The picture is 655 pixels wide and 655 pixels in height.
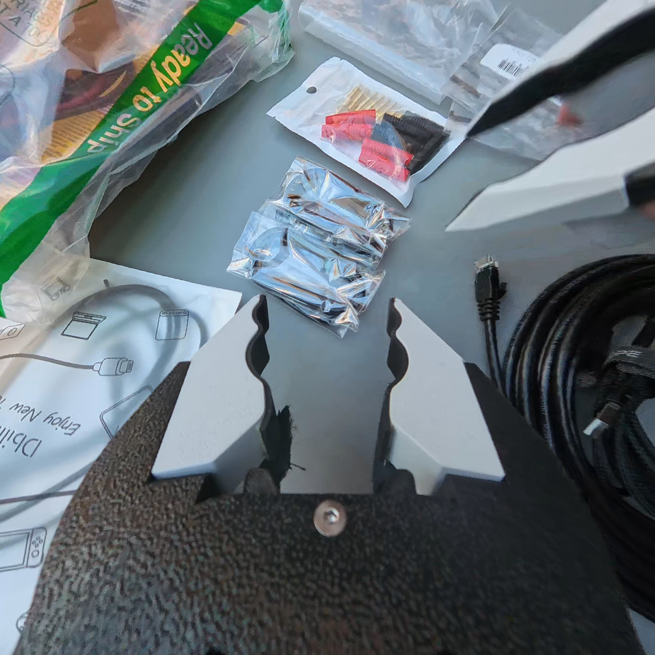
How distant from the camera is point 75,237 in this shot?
6.16 inches

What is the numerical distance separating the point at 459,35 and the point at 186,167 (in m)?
0.228

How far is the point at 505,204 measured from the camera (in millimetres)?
112

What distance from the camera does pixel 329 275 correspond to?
167 mm

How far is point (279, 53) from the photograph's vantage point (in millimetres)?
212

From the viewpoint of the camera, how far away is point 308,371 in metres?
0.170

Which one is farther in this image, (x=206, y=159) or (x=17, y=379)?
(x=206, y=159)

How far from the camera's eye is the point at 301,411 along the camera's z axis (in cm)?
16.6

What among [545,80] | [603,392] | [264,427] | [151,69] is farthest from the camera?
[151,69]

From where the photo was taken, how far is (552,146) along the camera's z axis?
0.188m

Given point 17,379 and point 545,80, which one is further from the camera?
point 17,379

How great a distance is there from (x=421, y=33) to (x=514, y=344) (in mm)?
239

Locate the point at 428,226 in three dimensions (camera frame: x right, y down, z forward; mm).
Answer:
(69, -69, 187)

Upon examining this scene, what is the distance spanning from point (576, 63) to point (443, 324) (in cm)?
12.3

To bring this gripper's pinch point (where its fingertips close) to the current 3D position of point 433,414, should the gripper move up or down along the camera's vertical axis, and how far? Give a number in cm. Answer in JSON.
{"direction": "down", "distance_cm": 3.9}

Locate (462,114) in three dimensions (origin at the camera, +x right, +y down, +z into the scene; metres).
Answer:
(0.097, -0.154, 0.198)

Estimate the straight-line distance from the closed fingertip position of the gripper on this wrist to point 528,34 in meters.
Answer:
0.260

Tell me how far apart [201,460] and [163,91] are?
0.219 m

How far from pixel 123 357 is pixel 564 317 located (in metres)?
0.248

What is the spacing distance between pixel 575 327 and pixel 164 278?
0.798 ft

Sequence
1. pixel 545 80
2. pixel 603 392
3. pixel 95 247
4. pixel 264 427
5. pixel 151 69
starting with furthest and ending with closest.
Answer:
pixel 95 247 → pixel 151 69 → pixel 603 392 → pixel 545 80 → pixel 264 427

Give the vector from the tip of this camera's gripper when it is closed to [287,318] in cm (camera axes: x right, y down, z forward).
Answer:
(-2.6, 0.9, 2.6)

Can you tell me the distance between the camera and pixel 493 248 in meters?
0.181

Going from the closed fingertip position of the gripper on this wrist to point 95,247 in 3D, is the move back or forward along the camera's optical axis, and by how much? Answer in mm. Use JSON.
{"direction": "forward", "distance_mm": 42}

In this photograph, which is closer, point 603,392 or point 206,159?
point 603,392

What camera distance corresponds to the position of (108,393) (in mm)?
145

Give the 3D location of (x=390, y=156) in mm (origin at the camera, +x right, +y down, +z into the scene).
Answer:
(43, -119, 190)
